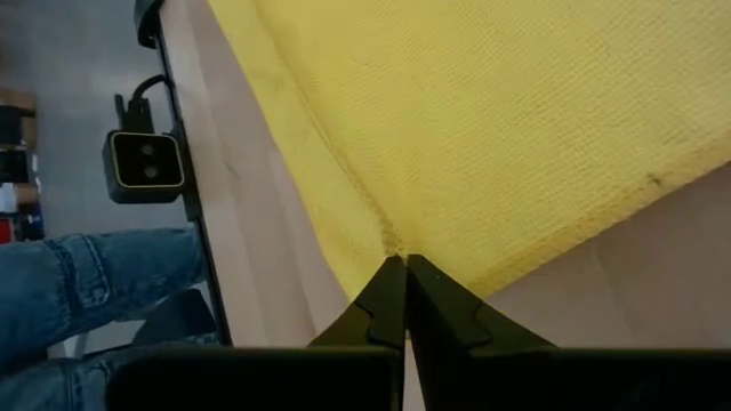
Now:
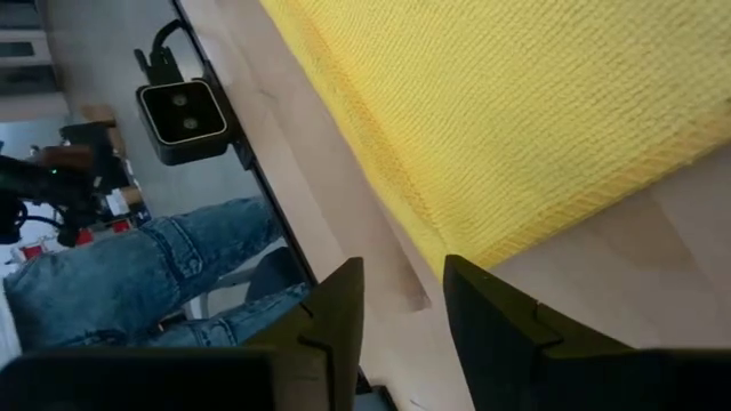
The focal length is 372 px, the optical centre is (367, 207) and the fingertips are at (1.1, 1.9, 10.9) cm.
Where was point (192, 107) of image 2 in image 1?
[156, 158]
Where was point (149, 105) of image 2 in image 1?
[116, 148]
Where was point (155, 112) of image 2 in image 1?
[121, 156]
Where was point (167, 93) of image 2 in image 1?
[137, 140]
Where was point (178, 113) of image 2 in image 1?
[142, 161]
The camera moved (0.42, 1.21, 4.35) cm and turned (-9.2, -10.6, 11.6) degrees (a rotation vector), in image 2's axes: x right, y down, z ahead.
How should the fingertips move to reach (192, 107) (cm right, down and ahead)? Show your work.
In image 1: (156, 158)
Lens distortion: small
With the camera's turn undone = (156, 158) rotated by (9.2, 10.6, -11.6) degrees = (224, 137)
Shift in x = 224 − 192 = 32 px
Pixels from centre = 224 − 367 = -143 px
Depth = (focal length × move right − pixels from centre × move ahead) ÷ shift = (372 × 0.42 − (-143) × 4.35) ÷ 32 = (156.24 − (-622.05)) ÷ 32 = 778.29 ÷ 32 = 24.3 cm
Right of the camera = (x − centre x) × depth ÷ focal length = (192 − 367) × 24.3 ÷ 372 = -11.4 cm
Down from the camera = (y − centre y) × depth ÷ focal length = (107 − 207) × 24.3 ÷ 372 = -6.5 cm
From the fingertips = (right, down, depth) − fingertips = (-11.4, -6.5, 24.3) − (1.1, 1.9, 10.9) = (-12.5, -8.4, 13.4) cm
Between the fingers? no
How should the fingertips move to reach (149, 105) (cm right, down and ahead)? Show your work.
In image 1: (116, 148)
Lens distortion: small
With the camera's turn undone = (116, 148) rotated by (9.2, 10.6, -11.6) degrees = (189, 136)
Shift in x = 189 − 149 = 40 px
Pixels from centre = 189 − 367 = -178 px
Depth = (focal length × move right − pixels from centre × move ahead) ÷ shift = (372 × 0.42 − (-178) × 4.35) ÷ 40 = (156.24 − (-774.3)) ÷ 40 = 930.54 ÷ 40 = 23.3 cm
Right of the camera ≈ -13.9 cm
Down from the camera ≈ -6.4 cm
From the fingertips = (right, down, depth) − fingertips = (-13.9, -6.4, 23.3) − (1.1, 1.9, 10.9) = (-15.0, -8.3, 12.4) cm
Between the fingers? no
